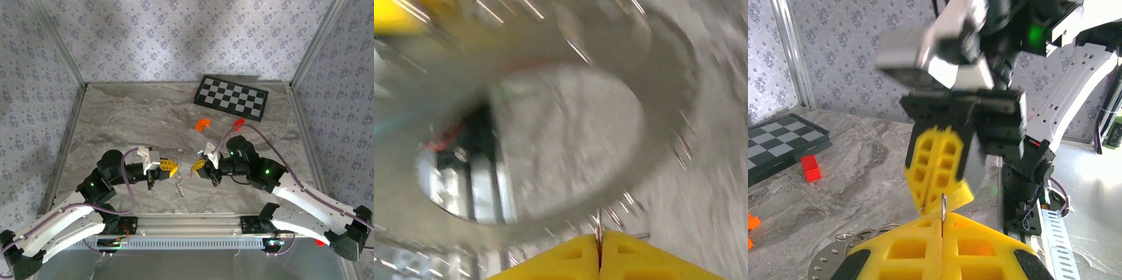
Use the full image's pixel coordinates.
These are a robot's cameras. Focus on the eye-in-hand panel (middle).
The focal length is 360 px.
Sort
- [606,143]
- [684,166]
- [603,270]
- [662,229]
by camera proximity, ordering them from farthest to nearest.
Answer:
[606,143]
[684,166]
[662,229]
[603,270]

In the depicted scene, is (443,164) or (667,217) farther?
(443,164)

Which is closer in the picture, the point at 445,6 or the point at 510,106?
the point at 445,6

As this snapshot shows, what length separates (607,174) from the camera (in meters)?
0.363

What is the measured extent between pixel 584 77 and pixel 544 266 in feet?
1.265

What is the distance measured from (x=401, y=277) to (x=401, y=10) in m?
0.351

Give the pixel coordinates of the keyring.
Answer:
[667,136]

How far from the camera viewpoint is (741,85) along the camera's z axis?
375 millimetres

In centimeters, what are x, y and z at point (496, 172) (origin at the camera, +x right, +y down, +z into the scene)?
(-7.1, 3.5, 40.6)

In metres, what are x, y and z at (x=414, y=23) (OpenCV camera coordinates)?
(-0.035, -0.028, 0.086)

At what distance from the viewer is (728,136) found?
13.70 inches

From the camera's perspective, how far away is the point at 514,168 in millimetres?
401

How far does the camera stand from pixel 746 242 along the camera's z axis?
29.2cm

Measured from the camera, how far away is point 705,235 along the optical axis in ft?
1.003

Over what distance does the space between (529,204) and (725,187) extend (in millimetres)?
193

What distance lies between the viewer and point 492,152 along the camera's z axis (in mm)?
423

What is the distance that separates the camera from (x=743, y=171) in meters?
0.324

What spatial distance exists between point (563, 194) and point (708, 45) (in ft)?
0.830
